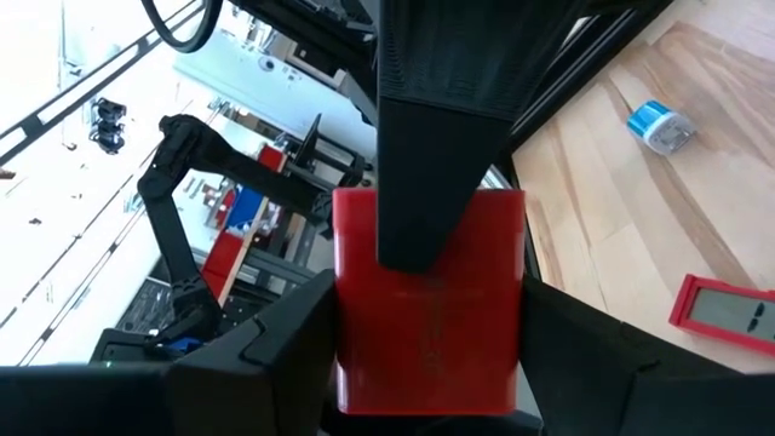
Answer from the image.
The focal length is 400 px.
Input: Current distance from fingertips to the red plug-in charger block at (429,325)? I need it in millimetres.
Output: About 18mm.
